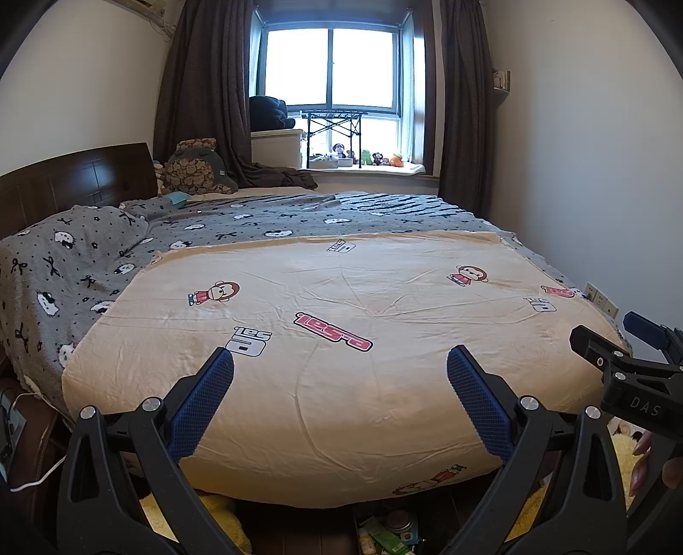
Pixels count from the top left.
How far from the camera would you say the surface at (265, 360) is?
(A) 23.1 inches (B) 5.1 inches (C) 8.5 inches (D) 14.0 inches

(D) 14.0 inches

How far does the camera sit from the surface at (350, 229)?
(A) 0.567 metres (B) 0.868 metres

(B) 0.868 metres

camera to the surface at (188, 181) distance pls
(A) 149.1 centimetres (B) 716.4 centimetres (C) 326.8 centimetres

(A) 149.1 centimetres

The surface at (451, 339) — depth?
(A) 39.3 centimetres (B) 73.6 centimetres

(A) 39.3 centimetres

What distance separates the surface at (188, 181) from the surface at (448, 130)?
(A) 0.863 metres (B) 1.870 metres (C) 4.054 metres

(B) 1.870 metres

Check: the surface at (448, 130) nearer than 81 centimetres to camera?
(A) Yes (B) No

(B) No

